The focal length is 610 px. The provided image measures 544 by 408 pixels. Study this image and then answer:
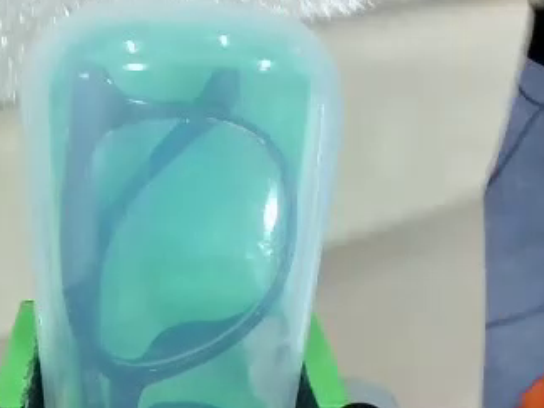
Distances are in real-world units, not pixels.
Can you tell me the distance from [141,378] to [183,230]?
3.3 cm

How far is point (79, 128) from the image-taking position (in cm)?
10.6

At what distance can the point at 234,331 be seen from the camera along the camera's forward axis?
0.12 metres

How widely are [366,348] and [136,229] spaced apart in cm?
28.9

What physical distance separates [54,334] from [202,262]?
0.111 ft

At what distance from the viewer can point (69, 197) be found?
0.356ft

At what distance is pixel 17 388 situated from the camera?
0.361ft

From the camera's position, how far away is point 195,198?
0.369 feet

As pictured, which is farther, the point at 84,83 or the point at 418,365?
the point at 418,365

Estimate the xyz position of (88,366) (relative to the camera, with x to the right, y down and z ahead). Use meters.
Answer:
(-0.037, 0.033, 0.117)

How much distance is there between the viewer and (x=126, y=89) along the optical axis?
0.10m

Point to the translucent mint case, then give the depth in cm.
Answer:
(175, 279), 11.5 cm

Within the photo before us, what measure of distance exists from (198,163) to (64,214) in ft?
0.09

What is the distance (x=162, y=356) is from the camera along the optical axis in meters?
0.12

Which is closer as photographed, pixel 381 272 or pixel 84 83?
pixel 84 83

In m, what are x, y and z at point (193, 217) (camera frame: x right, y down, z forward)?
(-0.014, 0.002, 0.113)

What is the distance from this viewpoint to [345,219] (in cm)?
30.3
